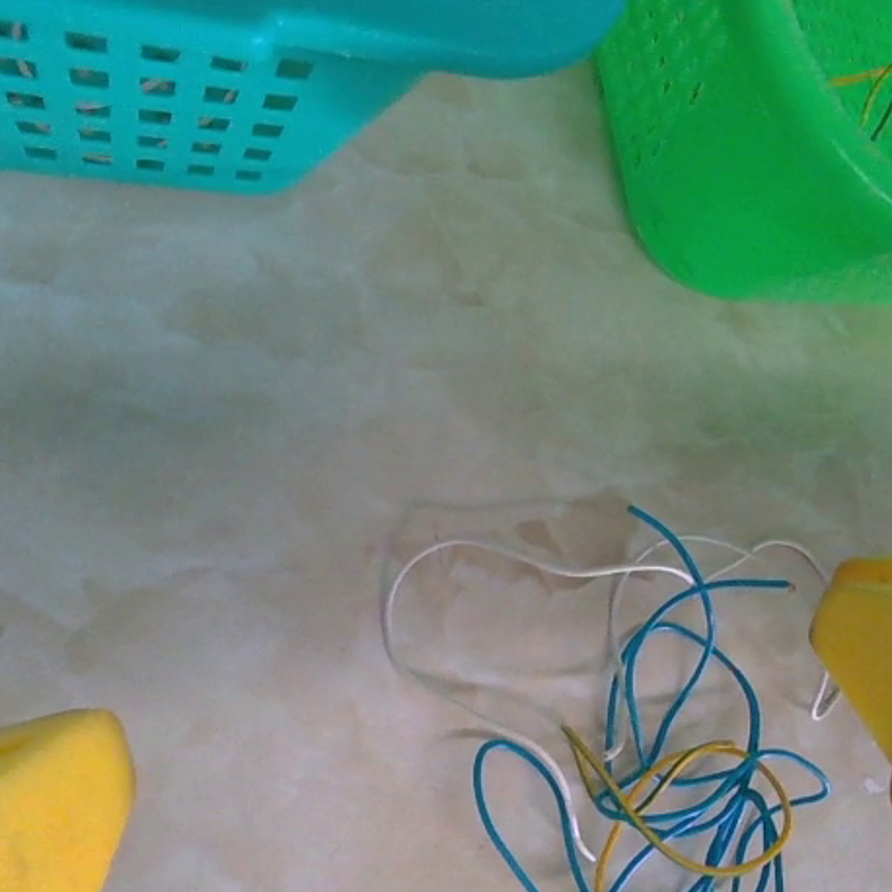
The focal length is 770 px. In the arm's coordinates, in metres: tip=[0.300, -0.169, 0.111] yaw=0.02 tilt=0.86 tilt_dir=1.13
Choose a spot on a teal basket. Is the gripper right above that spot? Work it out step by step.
Teal basket: pixel (226, 96)
Where the gripper would land: (317, 726)
Error right in the picture ≈ -0.041 m
Error up in the picture ≈ 0.113 m
Picture right, in the arm's axes = (cos(yaw), sin(yaw)) = (cos(0.02), sin(0.02)) = (1.000, 0.020)
Picture up, in the arm's axes = (-sin(yaw), cos(yaw)) = (-0.020, 1.000)
Move = error right × picture right + error up × picture up = -0.041 × (1.000, 0.020) + 0.113 × (-0.020, 1.000) = (-0.043, 0.112) m
New position = tip + move = (0.300, -0.169) + (-0.043, 0.112) = (0.257, -0.057) m
Length of the move = √((-0.043)² + 0.112²) = 0.120 m
Lined up (within 0.02 m)? 0.120 ≥ 0.02, so no
